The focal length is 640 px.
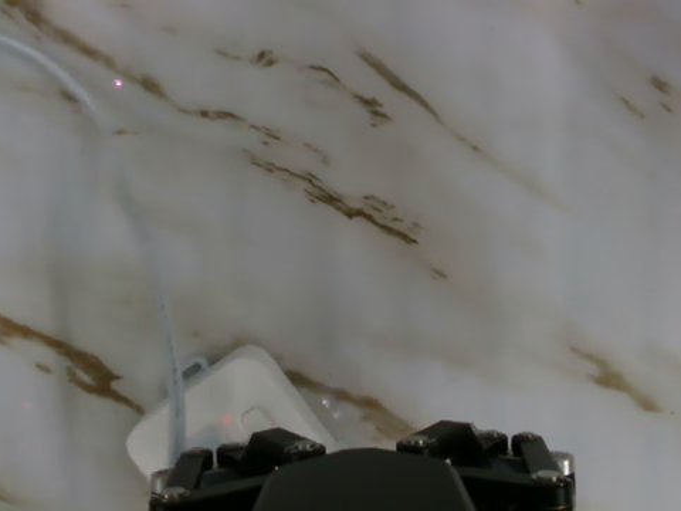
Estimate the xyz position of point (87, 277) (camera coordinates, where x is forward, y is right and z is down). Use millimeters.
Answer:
(309, -120, 10)

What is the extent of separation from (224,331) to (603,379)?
18.9 centimetres

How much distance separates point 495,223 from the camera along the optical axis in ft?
1.00

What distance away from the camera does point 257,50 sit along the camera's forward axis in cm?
29.7

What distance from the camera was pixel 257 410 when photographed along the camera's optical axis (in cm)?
28.9

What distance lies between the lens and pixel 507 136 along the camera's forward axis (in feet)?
0.99

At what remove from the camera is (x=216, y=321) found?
312 mm

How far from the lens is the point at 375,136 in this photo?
30.2cm

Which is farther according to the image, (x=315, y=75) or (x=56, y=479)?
(x=56, y=479)

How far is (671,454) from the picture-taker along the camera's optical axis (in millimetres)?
319

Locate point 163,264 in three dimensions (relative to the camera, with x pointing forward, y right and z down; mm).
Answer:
(309, -84, 4)

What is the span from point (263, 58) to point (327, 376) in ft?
0.50

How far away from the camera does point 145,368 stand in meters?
0.32

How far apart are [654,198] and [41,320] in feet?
0.98

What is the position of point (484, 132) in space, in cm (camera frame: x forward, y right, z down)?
(30.1, 6.8, -5.8)

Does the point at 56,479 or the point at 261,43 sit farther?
the point at 56,479

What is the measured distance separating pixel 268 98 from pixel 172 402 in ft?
0.47

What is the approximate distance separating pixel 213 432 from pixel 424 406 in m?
0.10

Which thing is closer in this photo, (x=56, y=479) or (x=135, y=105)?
(x=135, y=105)

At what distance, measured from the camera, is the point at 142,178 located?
0.998ft

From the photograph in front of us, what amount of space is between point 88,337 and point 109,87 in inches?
4.63
